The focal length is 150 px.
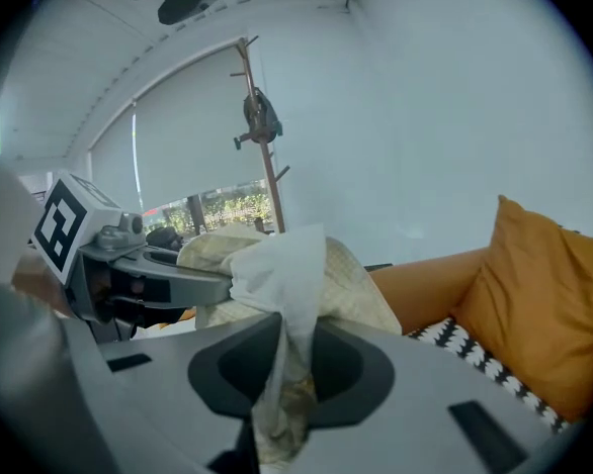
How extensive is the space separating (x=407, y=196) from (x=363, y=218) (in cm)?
35.5

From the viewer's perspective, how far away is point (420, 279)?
29.5cm

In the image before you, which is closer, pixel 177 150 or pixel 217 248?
pixel 217 248

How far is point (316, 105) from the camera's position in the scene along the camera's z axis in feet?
3.03

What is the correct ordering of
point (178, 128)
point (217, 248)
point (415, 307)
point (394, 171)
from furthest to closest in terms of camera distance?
point (178, 128), point (394, 171), point (415, 307), point (217, 248)

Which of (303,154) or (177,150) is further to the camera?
(177,150)

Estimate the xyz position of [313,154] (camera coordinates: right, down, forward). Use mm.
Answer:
(123, -604, 1032)

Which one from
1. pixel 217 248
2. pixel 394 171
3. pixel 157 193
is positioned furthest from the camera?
pixel 157 193

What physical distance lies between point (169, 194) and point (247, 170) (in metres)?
1.00

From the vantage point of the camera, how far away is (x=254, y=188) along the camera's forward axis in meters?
1.44

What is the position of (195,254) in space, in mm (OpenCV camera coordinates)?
(-98, 17, 132)

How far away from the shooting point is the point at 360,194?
3.488 feet

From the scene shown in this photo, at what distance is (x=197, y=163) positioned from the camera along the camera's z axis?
4.214ft

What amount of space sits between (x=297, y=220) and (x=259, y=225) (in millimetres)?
471

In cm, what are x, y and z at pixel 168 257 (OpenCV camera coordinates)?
(-14.0, 2.2, 13.8)

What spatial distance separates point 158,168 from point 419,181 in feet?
8.08

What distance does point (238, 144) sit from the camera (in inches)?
25.20

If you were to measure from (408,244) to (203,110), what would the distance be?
7.130ft

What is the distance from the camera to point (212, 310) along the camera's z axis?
124 mm

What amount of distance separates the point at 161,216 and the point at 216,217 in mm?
933

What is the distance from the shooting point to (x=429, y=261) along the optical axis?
1.065 ft

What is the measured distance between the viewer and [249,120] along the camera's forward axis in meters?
0.62

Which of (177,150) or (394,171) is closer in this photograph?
(394,171)
